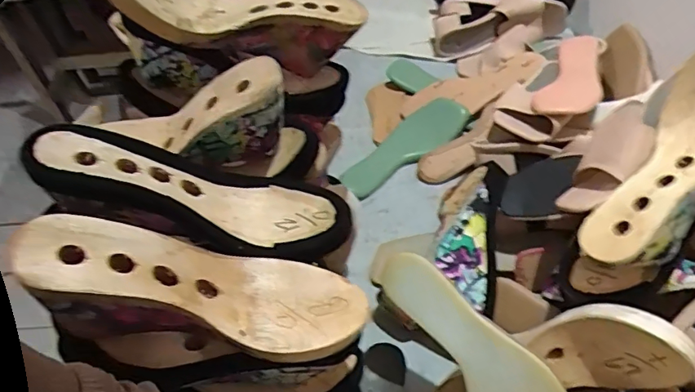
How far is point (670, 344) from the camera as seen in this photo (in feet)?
1.418

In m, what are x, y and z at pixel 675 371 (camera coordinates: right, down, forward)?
(0.272, 0.146, 0.441)

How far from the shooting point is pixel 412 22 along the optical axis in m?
1.088

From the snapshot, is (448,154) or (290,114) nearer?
(290,114)

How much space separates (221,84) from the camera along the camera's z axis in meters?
0.478

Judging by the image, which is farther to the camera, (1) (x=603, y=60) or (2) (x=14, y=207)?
(2) (x=14, y=207)

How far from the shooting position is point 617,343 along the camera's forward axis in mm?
467

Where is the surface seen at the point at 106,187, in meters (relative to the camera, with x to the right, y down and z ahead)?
(-0.176, -0.006, 0.388)

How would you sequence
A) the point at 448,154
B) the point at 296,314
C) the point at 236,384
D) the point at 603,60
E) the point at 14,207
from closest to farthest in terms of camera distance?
the point at 296,314 < the point at 236,384 < the point at 448,154 < the point at 603,60 < the point at 14,207

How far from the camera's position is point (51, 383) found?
10.34 inches

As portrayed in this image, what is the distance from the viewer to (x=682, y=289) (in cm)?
51.9

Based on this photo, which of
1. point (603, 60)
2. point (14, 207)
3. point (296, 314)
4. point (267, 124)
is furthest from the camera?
point (14, 207)

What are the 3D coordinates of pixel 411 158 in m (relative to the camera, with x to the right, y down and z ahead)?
(0.097, -0.057, 0.798)

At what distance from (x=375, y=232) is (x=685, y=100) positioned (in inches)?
14.94

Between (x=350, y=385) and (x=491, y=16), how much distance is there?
705 mm

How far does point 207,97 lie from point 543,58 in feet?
1.884

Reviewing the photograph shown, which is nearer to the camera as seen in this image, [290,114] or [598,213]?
[598,213]

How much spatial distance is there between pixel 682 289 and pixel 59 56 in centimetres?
204.5

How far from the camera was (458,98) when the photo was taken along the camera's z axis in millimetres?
827

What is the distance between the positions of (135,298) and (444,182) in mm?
512

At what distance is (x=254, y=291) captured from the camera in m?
0.404

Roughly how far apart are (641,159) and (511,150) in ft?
0.664

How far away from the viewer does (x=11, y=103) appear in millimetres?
2116
